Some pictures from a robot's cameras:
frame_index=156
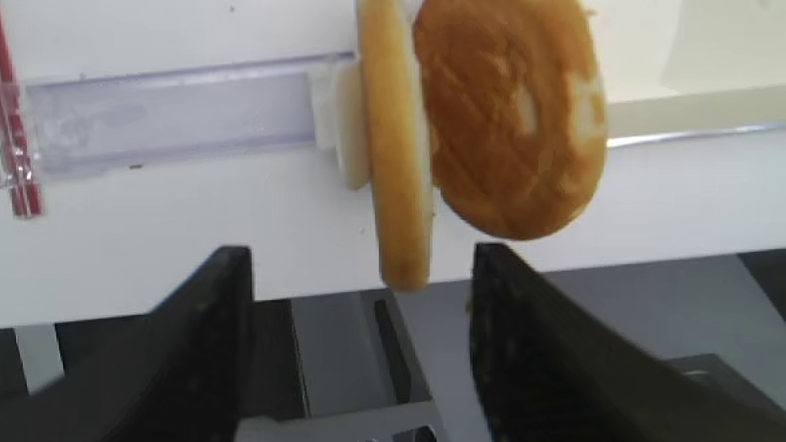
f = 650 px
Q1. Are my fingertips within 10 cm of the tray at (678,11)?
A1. no

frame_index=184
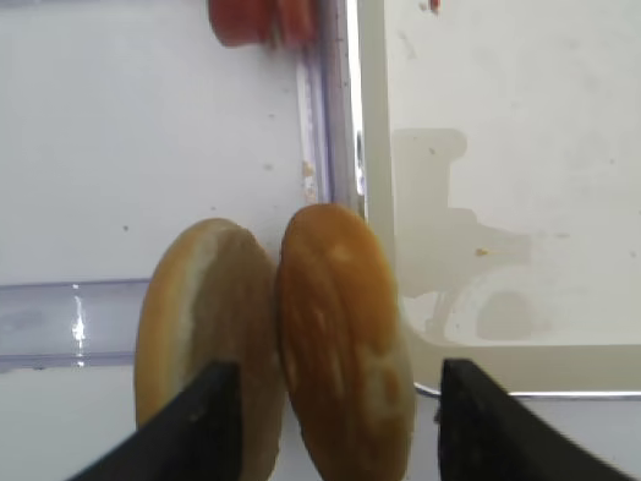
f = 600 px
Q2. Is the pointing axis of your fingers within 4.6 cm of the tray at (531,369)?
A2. no

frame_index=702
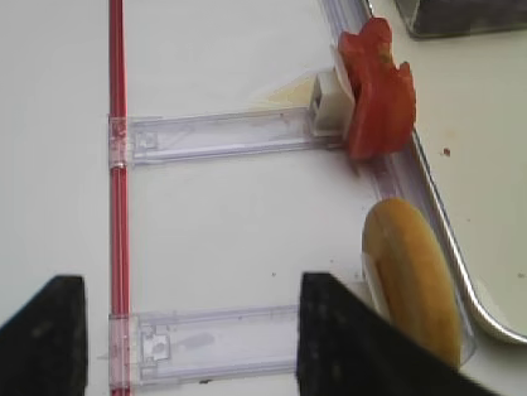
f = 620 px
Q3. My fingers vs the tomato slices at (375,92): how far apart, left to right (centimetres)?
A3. The left-right offset of the tomato slices at (375,92) with respect to the end effector is 10.6 cm right.

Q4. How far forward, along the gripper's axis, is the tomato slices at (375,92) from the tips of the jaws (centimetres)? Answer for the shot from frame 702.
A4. The forward distance from the fingertips along the approach axis to the tomato slices at (375,92) is 23.8 cm.

